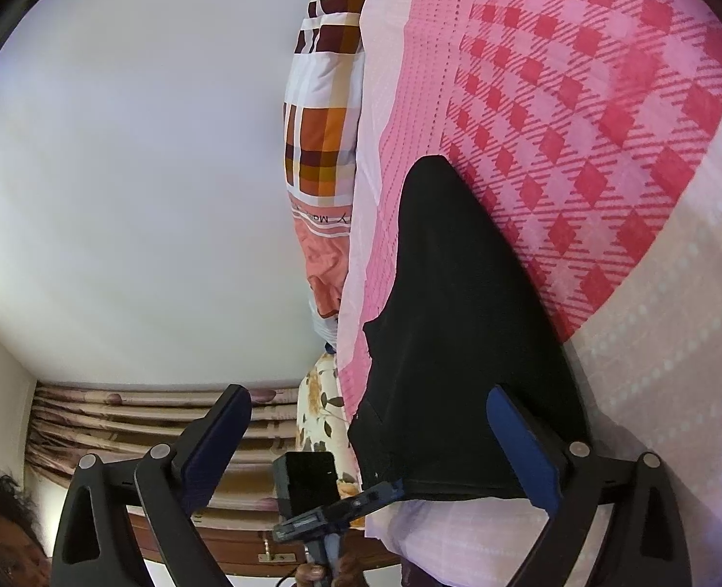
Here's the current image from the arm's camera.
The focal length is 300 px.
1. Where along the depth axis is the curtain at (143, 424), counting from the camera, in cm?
114.0 centimetres
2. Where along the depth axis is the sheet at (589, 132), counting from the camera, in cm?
7.2 centimetres
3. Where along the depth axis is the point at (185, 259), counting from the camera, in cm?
77.2 centimetres
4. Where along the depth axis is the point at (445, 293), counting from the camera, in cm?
18.2 centimetres
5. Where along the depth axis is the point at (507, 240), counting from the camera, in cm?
13.6 centimetres
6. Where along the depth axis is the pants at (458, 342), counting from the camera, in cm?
17.0 centimetres
